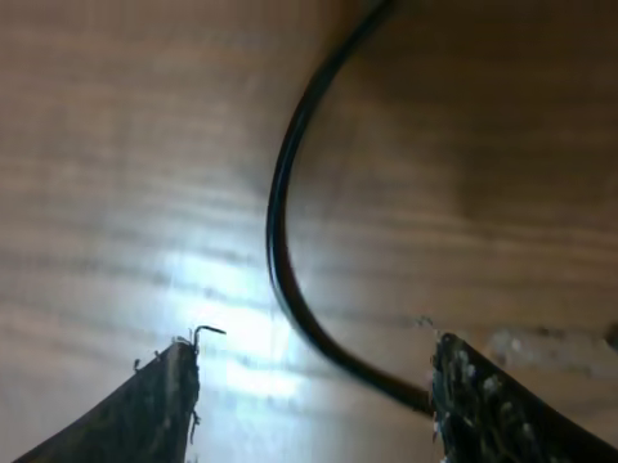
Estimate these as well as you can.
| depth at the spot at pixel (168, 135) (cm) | 12.6 |
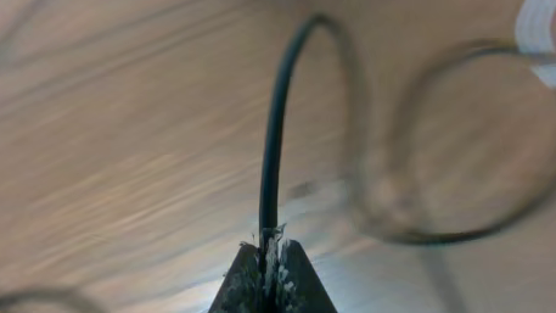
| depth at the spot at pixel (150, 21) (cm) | 29.7 |
